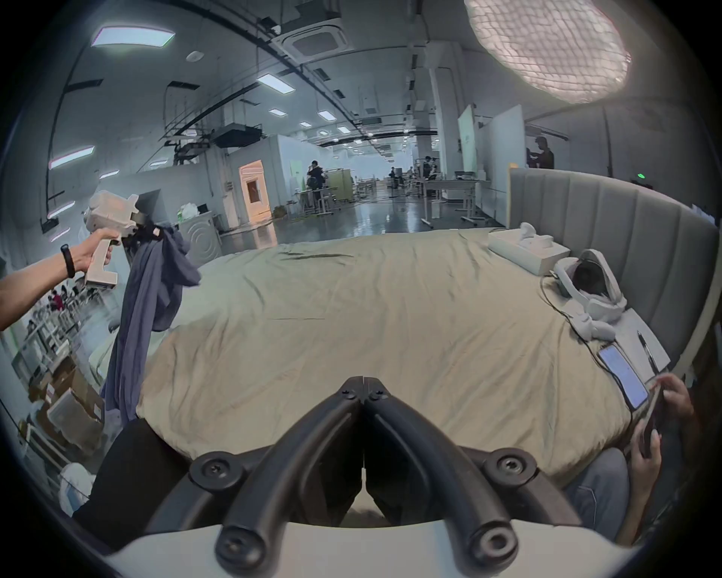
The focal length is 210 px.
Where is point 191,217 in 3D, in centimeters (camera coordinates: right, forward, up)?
(-219.1, 210.4, 92.6)

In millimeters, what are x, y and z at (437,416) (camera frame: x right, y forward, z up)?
(108, 256, -179)

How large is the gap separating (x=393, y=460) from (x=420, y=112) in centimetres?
794.2

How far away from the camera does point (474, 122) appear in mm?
2781

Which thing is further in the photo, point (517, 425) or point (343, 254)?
point (343, 254)

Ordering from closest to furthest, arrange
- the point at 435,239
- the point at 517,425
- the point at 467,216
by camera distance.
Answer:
the point at 517,425 < the point at 435,239 < the point at 467,216

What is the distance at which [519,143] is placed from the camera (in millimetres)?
1785

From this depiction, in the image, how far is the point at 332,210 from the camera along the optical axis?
231.10 inches

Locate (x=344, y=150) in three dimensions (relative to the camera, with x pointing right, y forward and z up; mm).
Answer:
(-546, 6174, 4630)

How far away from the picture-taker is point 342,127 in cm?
588.1

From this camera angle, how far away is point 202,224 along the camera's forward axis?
226.9 cm

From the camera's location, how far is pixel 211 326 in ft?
1.718

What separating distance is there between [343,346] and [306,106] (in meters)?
8.056

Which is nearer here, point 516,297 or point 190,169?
point 516,297

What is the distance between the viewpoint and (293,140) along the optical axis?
236.66 inches

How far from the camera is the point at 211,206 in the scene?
615.0 centimetres

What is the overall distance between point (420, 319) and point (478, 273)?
307mm

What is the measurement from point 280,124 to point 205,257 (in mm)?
6165

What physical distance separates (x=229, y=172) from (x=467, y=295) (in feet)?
28.827

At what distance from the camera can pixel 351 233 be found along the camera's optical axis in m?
3.573

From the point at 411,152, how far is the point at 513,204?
6.352m

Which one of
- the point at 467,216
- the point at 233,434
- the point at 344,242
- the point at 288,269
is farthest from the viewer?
the point at 467,216

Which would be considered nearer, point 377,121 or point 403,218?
point 403,218
